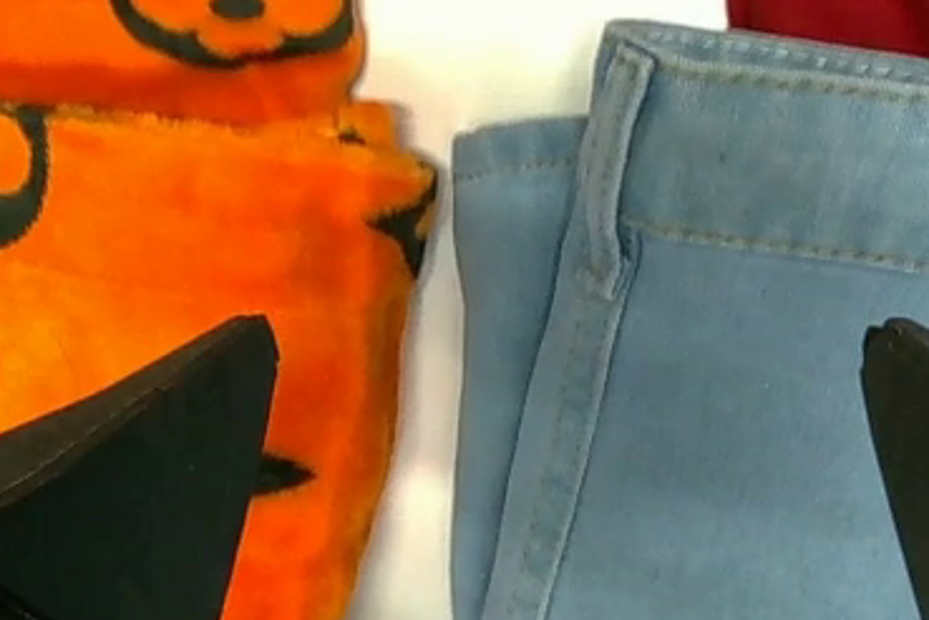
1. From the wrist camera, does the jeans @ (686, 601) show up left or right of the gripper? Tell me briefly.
Easy: right.
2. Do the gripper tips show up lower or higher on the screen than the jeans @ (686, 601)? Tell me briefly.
The gripper tips are higher in the image.
